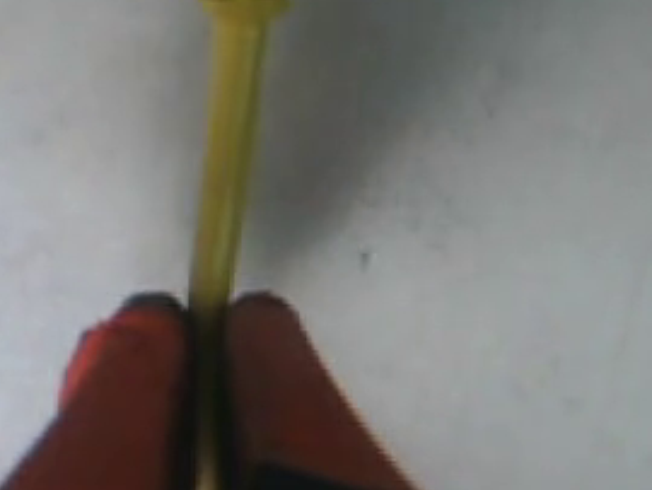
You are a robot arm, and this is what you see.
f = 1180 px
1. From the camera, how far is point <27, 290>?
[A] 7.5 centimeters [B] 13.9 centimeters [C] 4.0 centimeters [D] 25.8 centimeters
[B]
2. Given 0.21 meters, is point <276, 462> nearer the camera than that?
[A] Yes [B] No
[A]
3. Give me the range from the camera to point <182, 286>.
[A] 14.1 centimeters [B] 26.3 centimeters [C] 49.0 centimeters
[A]
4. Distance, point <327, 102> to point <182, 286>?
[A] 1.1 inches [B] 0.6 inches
[A]
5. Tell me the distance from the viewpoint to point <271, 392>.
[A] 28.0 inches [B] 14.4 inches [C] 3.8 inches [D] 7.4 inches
[C]
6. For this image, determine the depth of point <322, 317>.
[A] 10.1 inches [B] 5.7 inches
[B]
